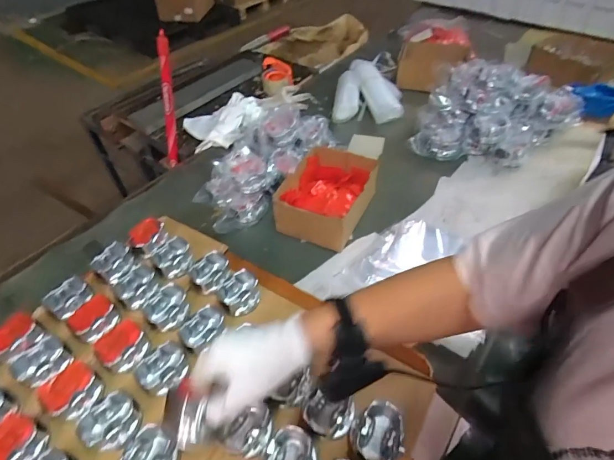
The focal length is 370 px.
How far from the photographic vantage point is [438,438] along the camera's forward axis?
494 millimetres

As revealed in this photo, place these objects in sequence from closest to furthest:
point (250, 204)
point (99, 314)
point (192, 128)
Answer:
point (99, 314)
point (250, 204)
point (192, 128)

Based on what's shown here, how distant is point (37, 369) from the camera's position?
0.538m

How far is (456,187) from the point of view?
0.830m

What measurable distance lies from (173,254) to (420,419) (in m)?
0.498

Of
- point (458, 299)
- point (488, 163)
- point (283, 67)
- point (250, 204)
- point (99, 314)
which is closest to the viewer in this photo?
point (458, 299)

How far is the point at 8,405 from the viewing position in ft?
1.696

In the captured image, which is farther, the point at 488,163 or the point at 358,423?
the point at 488,163

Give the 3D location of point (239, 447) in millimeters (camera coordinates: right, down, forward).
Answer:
(-89, 286, 484)

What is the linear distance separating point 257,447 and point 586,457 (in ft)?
1.268

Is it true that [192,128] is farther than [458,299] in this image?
Yes

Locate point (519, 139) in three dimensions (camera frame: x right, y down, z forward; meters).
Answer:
(0.507, -0.217, 0.878)

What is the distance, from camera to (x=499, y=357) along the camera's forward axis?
55.3cm

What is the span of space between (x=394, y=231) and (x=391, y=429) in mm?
370

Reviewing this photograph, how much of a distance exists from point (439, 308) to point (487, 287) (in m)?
0.052

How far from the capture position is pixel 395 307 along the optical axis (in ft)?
1.213

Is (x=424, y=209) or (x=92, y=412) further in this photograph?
(x=424, y=209)

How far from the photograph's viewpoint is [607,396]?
0.200 metres

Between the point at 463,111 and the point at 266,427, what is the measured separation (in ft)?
2.621

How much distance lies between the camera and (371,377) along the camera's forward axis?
15.61 inches

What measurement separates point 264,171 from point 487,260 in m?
0.525

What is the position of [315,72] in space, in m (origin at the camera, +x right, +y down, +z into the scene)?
(0.028, -0.510, 1.195)

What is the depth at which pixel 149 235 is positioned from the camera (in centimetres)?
71.0
